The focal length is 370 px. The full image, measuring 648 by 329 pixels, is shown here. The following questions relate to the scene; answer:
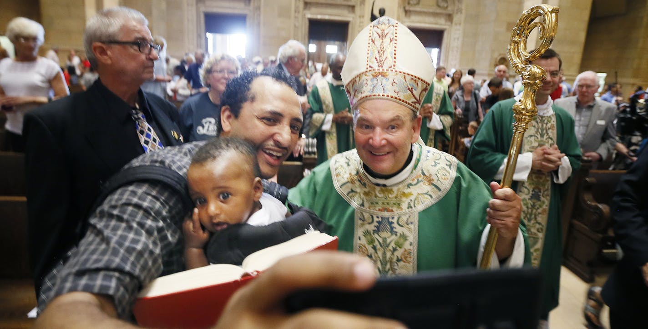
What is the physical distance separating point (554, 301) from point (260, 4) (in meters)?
15.7

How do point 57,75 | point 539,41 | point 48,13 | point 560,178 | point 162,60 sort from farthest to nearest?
point 48,13, point 162,60, point 57,75, point 560,178, point 539,41

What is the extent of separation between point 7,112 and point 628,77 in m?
20.3

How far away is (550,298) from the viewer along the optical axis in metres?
2.90

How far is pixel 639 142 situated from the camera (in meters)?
5.38

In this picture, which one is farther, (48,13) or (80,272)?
(48,13)

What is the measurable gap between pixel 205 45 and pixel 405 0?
9.27 meters

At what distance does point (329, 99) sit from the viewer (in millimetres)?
4367

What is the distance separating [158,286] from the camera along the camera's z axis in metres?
0.65

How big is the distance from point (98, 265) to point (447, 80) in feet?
36.8

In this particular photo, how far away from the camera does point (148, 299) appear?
2.06ft

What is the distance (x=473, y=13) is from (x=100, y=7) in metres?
14.6

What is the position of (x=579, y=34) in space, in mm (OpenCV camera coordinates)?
(8555, -4373, 12398)

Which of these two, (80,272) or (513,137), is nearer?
(80,272)

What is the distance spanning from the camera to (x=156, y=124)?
168cm

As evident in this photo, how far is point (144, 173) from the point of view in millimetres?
749

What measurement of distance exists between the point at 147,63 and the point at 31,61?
292 centimetres

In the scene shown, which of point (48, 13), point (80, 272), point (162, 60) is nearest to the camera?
point (80, 272)

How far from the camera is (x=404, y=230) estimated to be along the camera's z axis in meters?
1.55

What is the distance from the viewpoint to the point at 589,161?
387cm

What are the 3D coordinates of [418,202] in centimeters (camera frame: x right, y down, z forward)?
(40, 16, 156)

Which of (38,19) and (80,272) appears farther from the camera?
(38,19)

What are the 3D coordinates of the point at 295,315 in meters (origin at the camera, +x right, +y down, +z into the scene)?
(-0.03, 0.15, 0.38)
